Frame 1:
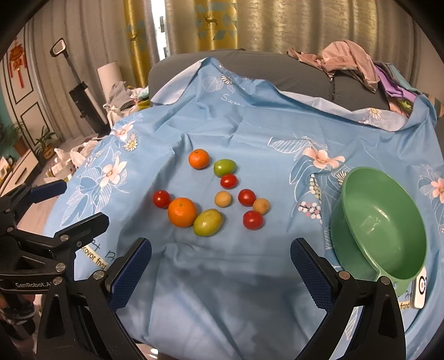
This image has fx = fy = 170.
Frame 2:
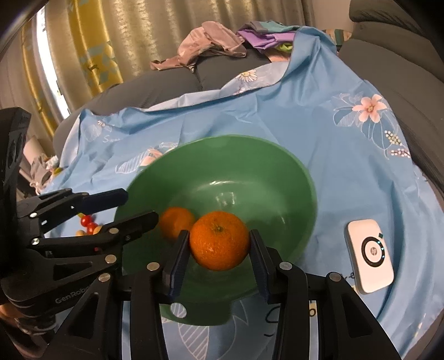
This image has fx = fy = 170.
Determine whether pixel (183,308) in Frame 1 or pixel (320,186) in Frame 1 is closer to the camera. pixel (183,308) in Frame 1
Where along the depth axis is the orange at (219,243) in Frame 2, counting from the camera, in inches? 3.7
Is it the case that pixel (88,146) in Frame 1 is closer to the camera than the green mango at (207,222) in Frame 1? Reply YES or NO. NO.
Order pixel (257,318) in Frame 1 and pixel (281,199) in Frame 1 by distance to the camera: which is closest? pixel (257,318) in Frame 1
